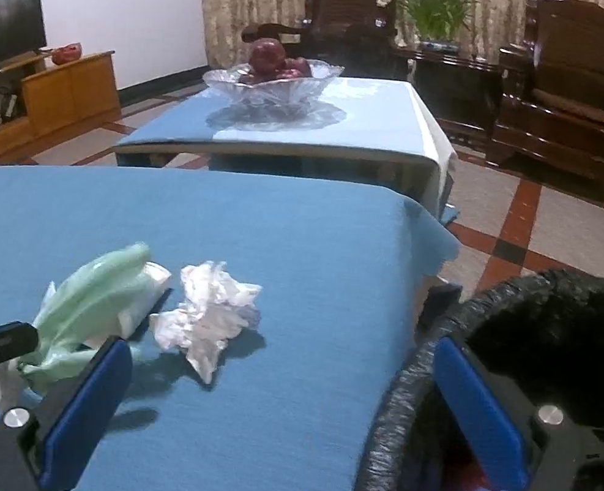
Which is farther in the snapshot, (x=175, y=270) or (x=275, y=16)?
(x=275, y=16)

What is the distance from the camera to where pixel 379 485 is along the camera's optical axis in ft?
0.467

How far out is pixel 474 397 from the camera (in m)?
0.084

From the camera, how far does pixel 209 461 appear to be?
179mm

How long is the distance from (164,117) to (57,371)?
67.3cm

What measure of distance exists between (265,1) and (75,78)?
1789mm

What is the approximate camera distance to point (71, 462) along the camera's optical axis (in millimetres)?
62

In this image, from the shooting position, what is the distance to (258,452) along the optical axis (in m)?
0.186

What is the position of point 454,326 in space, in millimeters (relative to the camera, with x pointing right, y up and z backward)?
(96, -51, -218)

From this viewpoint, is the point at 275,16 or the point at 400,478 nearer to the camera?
the point at 400,478

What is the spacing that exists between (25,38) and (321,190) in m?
2.877

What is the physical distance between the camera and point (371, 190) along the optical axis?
1.414 ft

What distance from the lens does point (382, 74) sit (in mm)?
2190

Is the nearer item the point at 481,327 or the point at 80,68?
the point at 481,327

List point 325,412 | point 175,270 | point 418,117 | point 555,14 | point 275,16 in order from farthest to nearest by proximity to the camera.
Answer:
point 275,16
point 555,14
point 418,117
point 175,270
point 325,412

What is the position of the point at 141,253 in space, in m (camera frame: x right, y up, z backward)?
(-0.101, -0.006, -0.221)

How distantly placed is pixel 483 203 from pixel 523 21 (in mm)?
1470

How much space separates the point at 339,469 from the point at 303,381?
0.064 metres

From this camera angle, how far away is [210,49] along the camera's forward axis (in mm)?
3511

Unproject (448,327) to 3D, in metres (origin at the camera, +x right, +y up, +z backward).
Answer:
(0.091, -0.051, -0.217)

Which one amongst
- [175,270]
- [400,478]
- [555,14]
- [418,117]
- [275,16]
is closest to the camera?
[400,478]

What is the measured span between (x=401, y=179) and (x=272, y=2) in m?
3.088

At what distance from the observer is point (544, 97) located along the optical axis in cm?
145.5
